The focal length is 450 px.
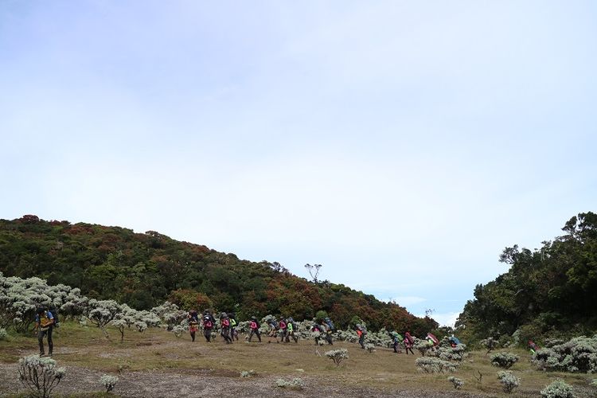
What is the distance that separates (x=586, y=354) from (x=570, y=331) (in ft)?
41.2

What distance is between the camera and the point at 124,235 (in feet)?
189

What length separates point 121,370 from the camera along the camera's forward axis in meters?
14.8

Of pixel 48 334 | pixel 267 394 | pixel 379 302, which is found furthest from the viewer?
pixel 379 302

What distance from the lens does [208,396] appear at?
11805 mm

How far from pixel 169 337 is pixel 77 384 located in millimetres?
16164

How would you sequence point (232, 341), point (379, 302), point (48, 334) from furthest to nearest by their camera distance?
1. point (379, 302)
2. point (232, 341)
3. point (48, 334)

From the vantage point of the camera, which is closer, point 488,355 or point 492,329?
point 488,355

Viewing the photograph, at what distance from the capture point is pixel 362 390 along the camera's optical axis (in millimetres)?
13742

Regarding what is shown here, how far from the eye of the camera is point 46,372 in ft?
32.1

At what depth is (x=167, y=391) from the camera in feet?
40.0

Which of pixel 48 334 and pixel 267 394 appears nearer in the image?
pixel 267 394

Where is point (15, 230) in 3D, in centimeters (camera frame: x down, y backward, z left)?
(372, -5312, 3349)

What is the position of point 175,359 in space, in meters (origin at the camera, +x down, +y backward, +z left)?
(6.75, -18.89, 5.17)

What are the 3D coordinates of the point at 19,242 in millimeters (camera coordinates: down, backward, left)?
(4237, -43844, 27248)

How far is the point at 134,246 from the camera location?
53.8 metres

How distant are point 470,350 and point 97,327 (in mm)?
27591

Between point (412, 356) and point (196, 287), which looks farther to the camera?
point (196, 287)

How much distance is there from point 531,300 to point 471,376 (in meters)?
24.8

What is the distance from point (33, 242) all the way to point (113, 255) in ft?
24.7

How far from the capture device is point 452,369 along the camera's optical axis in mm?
19078

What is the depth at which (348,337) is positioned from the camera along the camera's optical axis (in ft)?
116

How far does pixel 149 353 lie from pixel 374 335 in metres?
24.1
